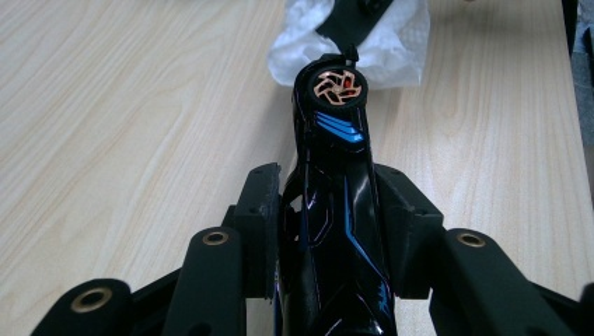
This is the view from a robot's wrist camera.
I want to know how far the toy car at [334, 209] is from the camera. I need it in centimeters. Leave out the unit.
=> 7.6
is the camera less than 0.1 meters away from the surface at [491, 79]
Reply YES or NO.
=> NO
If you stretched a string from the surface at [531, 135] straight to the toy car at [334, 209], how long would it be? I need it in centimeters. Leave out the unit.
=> 15.5
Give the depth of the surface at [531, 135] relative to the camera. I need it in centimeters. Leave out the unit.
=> 16.8
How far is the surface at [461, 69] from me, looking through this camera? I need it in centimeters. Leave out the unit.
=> 19.4
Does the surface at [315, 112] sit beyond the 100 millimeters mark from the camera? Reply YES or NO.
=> NO
